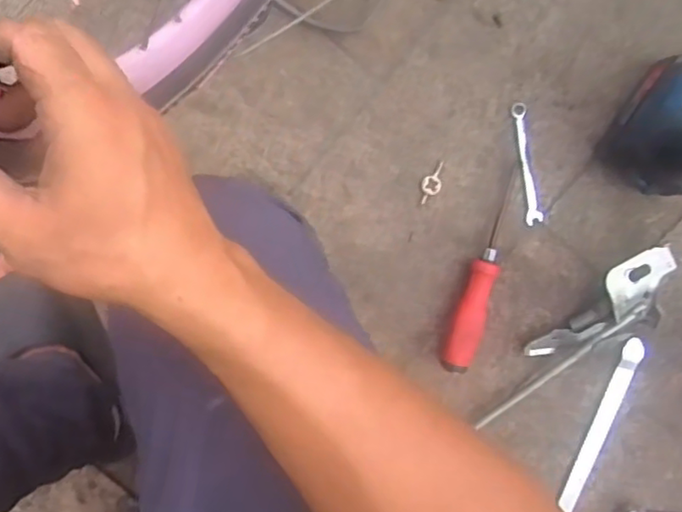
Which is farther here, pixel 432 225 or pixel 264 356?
pixel 432 225

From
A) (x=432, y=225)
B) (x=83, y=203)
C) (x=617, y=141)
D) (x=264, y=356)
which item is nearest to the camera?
(x=83, y=203)

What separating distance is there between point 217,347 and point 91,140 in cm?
9.4

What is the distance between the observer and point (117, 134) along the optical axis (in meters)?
0.245

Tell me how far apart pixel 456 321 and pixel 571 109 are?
0.734 ft

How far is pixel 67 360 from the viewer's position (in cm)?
59.3

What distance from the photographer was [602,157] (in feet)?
1.876

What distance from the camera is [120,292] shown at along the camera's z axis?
0.254 meters

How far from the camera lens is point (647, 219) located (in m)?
0.603

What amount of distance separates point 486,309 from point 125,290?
16.77 inches

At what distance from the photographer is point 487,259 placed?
608 mm

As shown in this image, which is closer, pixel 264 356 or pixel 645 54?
pixel 264 356

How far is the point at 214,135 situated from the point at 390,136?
0.549 feet

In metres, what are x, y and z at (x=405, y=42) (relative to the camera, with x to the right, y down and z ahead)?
(0.059, -0.196, 0.598)

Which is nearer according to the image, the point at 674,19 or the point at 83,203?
the point at 83,203

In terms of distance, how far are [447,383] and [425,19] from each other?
13.77 inches

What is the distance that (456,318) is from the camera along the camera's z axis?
2.025ft

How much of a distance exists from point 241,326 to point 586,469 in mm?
504

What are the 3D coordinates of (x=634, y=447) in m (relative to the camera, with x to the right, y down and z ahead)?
(0.290, 0.189, 0.641)

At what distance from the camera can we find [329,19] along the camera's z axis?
1.954 ft

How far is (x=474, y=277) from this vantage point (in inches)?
24.13

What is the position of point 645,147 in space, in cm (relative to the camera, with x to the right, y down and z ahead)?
(25.0, -9.0, 53.3)

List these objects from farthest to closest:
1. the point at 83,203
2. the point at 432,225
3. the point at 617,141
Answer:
the point at 432,225, the point at 617,141, the point at 83,203
